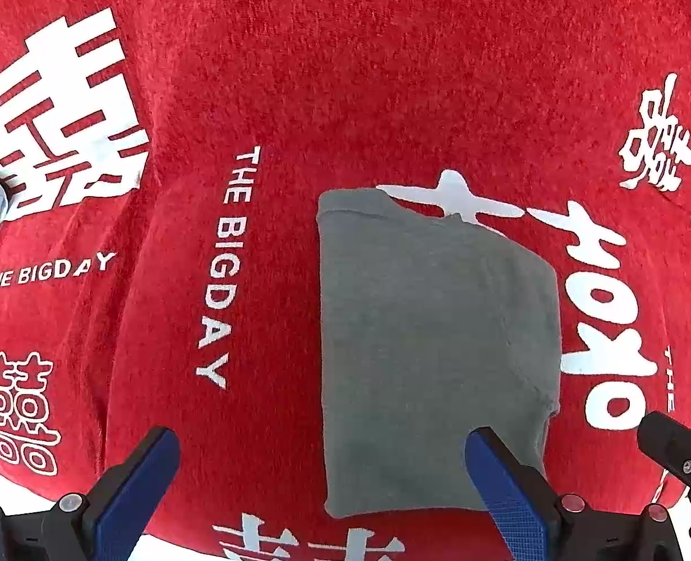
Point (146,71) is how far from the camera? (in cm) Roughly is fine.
The camera is 32 centimetres from point (146,71).

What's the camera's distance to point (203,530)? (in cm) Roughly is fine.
Depth: 27 centimetres.

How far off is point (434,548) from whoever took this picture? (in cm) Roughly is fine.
I'd say 26 centimetres.

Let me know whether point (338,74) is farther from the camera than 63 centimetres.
No

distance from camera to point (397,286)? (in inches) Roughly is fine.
12 inches or so.

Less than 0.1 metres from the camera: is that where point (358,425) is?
No

